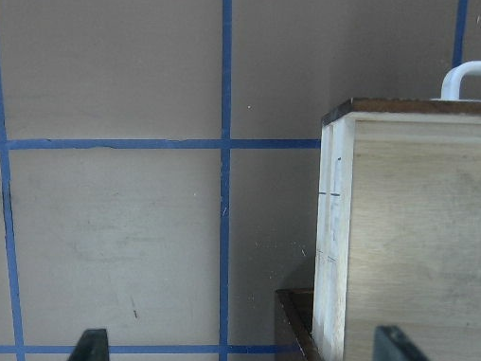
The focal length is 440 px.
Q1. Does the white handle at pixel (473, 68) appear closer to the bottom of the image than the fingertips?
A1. no

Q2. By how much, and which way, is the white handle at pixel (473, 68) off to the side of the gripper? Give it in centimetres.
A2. right: 17.8 centimetres

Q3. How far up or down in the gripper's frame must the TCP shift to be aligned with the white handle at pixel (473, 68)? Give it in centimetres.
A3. up: 11.6 centimetres

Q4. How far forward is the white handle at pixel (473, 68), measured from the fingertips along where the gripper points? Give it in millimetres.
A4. 196 millimetres

